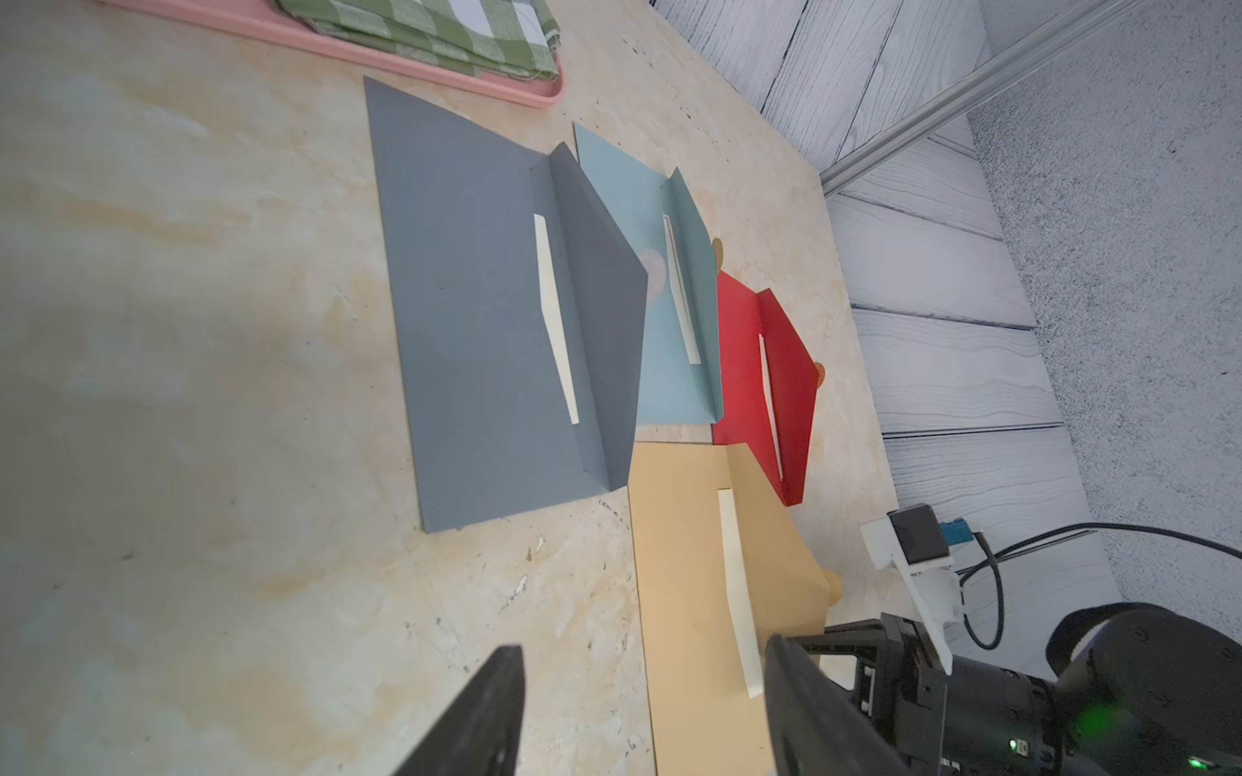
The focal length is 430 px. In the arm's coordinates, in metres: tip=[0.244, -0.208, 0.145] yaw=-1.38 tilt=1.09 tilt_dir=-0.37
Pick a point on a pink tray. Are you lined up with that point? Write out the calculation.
Pink tray: at (291, 30)
Going straight down, the gripper lands at: (411, 628)
Offset right in the picture ≈ -0.097 m
Offset up in the picture ≈ 0.227 m
Picture right, in the arm's axes = (cos(yaw), sin(yaw)) = (cos(-1.38), sin(-1.38)) = (0.190, -0.982)
Picture up, in the arm's axes = (-sin(yaw), cos(yaw)) = (0.982, 0.190)
Move = offset right × picture right + offset up × picture up = -0.097 × (0.190, -0.982) + 0.227 × (0.982, 0.190) = (0.204, 0.138) m
Goal = tip + move = (0.244, -0.208) + (0.204, 0.138) = (0.448, -0.070) m
Length of the move = √(0.204² + 0.138²) = 0.246 m
Lined up (within 0.02 m)? 0.246 ≥ 0.02, so no
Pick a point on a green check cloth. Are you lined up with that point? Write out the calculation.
Green check cloth: at (468, 36)
Going straight down, the gripper lands at: (411, 628)
Offset right in the picture ≈ -0.030 m, after correcting for the viewing angle (in raw pixels, the point is right of the landing spot)
Offset up in the picture ≈ 0.298 m
Picture right, in the arm's axes = (cos(yaw), sin(yaw)) = (cos(-1.38), sin(-1.38)) = (0.190, -0.982)
Picture up, in the arm's axes = (-sin(yaw), cos(yaw)) = (0.982, 0.190)
Move = offset right × picture right + offset up × picture up = -0.030 × (0.190, -0.982) + 0.298 × (0.982, 0.190) = (0.287, 0.086) m
Goal = tip + move = (0.244, -0.208) + (0.287, 0.086) = (0.531, -0.122) m
Length of the move = √(0.287² + 0.086²) = 0.300 m
Lined up (within 0.02 m)? 0.300 ≥ 0.02, so no
